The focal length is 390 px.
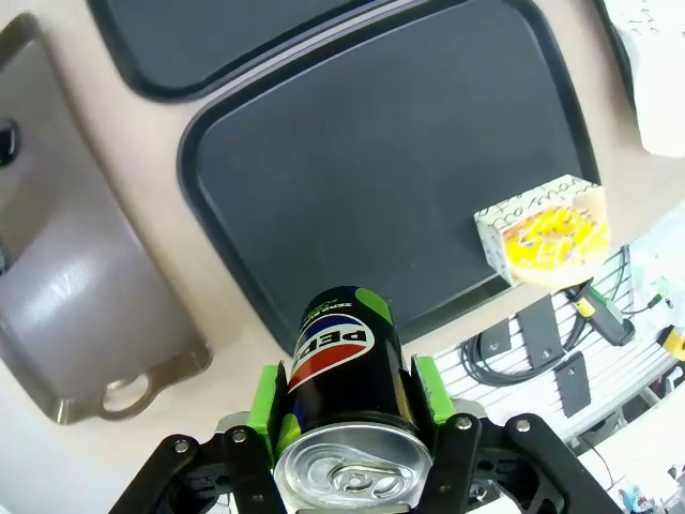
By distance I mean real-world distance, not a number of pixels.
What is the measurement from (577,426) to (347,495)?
800 mm

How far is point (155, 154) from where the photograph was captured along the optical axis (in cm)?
29.0

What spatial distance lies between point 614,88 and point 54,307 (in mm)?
619

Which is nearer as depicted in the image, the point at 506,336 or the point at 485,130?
the point at 485,130

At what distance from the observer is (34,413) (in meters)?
0.397

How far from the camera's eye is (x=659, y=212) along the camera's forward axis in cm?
33.8

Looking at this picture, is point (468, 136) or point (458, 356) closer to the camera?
point (468, 136)

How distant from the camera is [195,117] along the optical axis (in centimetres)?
27.8

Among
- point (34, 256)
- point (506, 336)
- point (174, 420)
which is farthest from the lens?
point (506, 336)

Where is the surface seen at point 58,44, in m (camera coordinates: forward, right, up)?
(0.242, -0.257, 0.197)

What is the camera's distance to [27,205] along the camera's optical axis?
0.955ft

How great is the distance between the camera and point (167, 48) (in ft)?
0.848

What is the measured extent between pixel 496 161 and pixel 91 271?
38.8 centimetres

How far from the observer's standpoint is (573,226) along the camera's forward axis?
0.874 ft

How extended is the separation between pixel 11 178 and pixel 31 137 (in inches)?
2.02

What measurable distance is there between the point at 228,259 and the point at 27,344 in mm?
301

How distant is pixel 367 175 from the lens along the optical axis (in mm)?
309

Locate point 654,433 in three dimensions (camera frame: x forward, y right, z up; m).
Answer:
(0.633, 0.737, -0.404)

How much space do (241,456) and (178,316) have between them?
0.901 feet

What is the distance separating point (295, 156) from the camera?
0.300m

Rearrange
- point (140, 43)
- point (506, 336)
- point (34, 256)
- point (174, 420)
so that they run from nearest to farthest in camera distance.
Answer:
point (140, 43) < point (34, 256) < point (174, 420) < point (506, 336)

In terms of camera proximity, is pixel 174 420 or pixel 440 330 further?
pixel 174 420

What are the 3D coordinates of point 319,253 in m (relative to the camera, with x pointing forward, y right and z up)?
(0.331, -0.019, 0.007)
